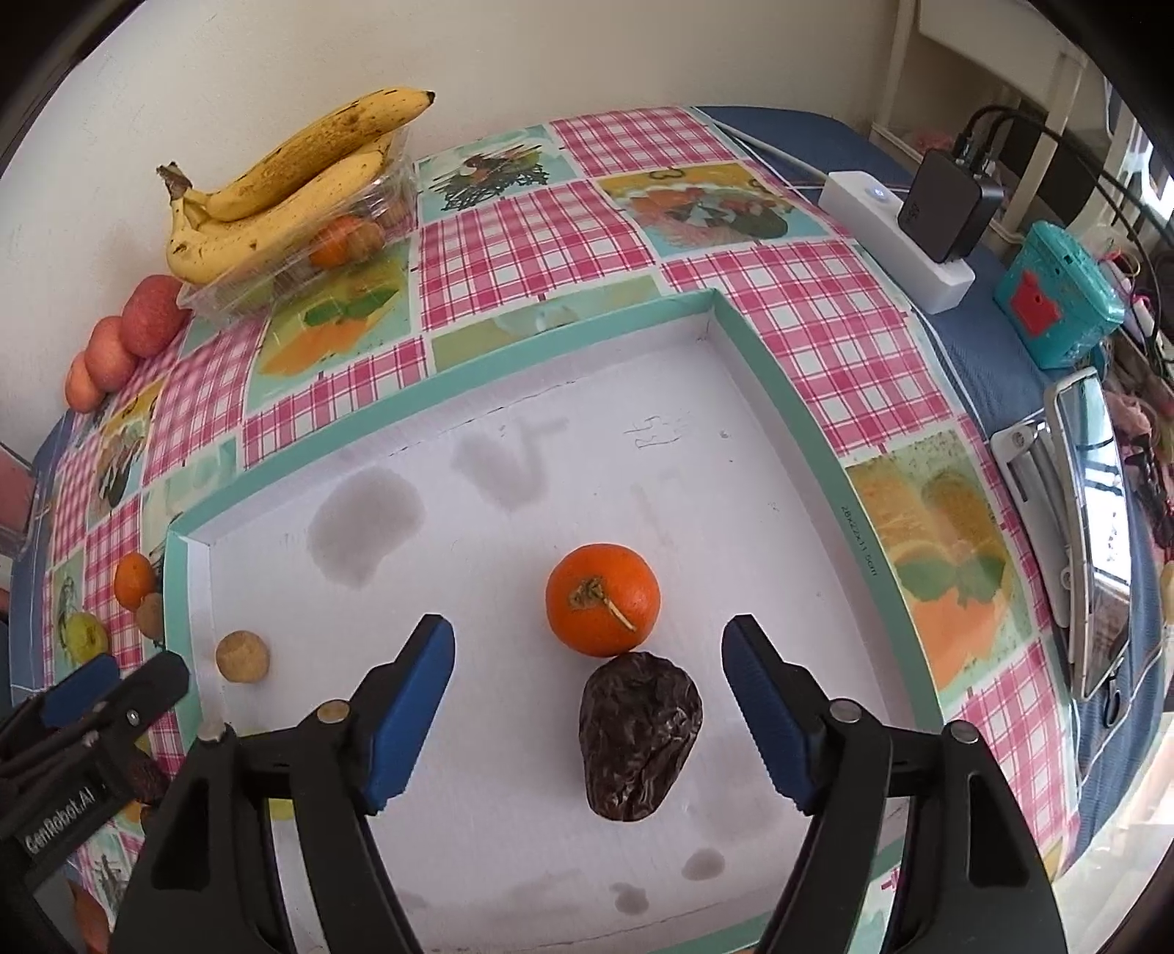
Query: From the camera's view, which side of the smooth round tangerine at (x=601, y=594) should you push, right or left, to slide it toward the white power strip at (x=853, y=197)?
Result: Left
Query: If you removed whichever of the dark wrinkled avocado or the white power strip is further right in the image, which would remain?
Result: The dark wrinkled avocado
Query: A laser rangefinder at the camera fires one pulse that strikes both the dark wrinkled avocado and the white power strip. Does the reflection off the dark wrinkled avocado come back earlier?
Result: Yes
